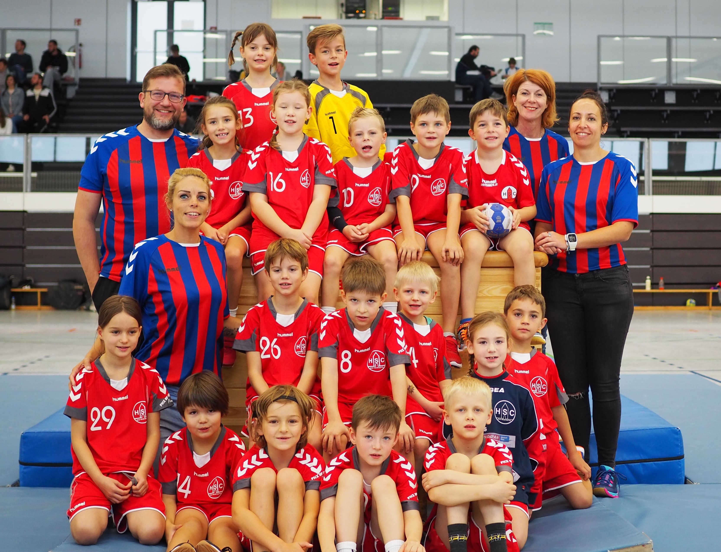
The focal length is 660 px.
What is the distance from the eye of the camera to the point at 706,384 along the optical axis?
238 inches

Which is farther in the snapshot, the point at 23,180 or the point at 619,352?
the point at 23,180

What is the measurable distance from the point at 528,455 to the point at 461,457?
0.48 m

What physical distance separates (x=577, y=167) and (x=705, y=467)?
192 cm

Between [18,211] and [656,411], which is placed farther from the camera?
[18,211]

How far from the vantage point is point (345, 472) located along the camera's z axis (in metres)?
2.59

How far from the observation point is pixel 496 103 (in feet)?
11.7

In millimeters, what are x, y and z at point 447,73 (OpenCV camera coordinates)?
(1807, -4202, 13602)

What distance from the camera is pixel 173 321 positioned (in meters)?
3.13

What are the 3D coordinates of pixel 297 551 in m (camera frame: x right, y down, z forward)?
(-0.23, 1.02, 2.42)

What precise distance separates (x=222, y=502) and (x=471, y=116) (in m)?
2.43

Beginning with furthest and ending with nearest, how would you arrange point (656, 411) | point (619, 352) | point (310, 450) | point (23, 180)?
point (23, 180)
point (656, 411)
point (619, 352)
point (310, 450)

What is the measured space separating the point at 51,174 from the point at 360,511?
11522mm

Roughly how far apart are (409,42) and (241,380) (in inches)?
442

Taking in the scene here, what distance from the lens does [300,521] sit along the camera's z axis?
2586 millimetres

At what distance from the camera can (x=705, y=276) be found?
42.9 ft

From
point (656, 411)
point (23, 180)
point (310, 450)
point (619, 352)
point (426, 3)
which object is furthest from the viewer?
point (426, 3)

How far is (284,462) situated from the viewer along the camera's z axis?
274 centimetres

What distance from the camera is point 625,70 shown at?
1480 cm

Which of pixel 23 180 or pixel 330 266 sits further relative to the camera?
pixel 23 180

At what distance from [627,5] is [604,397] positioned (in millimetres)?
15921

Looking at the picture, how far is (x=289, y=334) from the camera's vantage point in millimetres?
3127

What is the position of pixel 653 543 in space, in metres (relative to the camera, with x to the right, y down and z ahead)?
(1.22, 1.12, 2.74)
